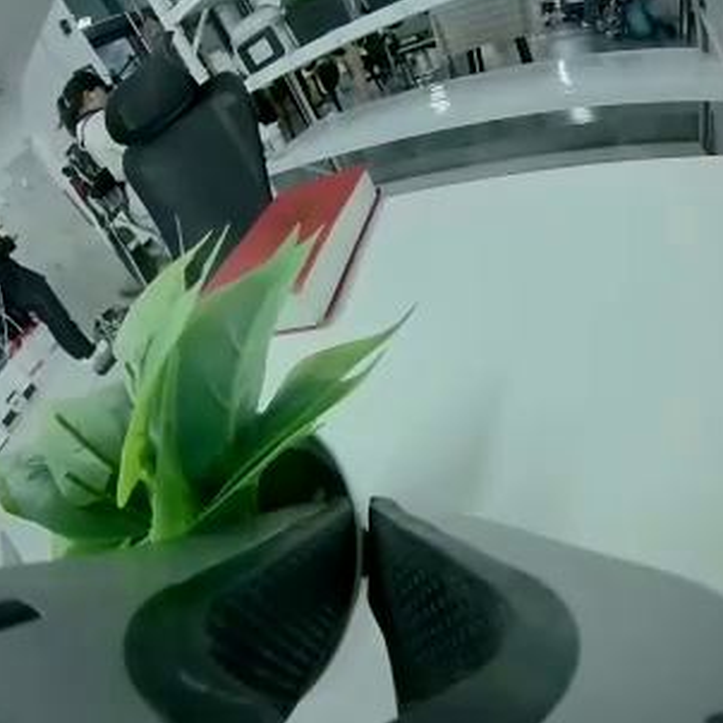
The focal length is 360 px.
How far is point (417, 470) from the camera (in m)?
0.213
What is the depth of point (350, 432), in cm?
25.3
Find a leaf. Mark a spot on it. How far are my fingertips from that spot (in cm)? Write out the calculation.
Where the fingertips would meet: pixel (338, 491), depth ≈ 10.7 cm
Leaf: pixel (223, 348), depth ≈ 11.7 cm
Ahead = object depth - fingertip depth = 11.7 - 10.7 = 1.0 cm
Right of the fingertips ≈ -3.9 cm
Down from the fingertips ≈ -4.4 cm
Distance = √(ahead² + right² + down²) = √(1.0² + (-3.9)² + (-4.4)²) = 6.0 cm
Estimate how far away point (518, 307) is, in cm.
26.5
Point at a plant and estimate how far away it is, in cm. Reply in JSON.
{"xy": [159, 456], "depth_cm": 10.4}
